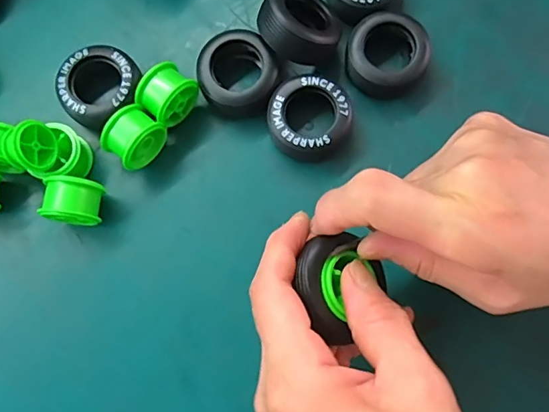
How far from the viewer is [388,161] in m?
0.30

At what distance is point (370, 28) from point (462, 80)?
2.70 inches

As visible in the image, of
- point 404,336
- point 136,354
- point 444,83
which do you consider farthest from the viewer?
point 444,83

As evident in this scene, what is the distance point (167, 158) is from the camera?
1.006 ft

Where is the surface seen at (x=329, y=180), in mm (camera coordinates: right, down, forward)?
(34, -16, 298)

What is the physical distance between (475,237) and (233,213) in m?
0.15

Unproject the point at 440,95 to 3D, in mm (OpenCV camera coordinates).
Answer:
(104, -70, 308)

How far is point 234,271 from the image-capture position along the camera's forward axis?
0.29 meters

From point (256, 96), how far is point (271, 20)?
4.4 cm

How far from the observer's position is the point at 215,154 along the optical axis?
30.3cm

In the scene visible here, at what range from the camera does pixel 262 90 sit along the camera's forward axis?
297 millimetres

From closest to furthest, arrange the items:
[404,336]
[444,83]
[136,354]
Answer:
1. [404,336]
2. [136,354]
3. [444,83]

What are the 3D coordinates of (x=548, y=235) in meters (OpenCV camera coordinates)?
(0.102, 0.011, 0.182)

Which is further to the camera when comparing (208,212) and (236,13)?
(236,13)

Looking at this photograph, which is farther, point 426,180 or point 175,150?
point 175,150

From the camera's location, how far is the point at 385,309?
0.20 metres

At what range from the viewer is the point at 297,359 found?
177mm

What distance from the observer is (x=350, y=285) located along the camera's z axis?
0.689ft

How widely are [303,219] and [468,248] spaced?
75 millimetres

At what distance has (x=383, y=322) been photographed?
194 millimetres

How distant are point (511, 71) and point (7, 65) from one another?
32.7cm

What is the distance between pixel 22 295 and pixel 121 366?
0.07m
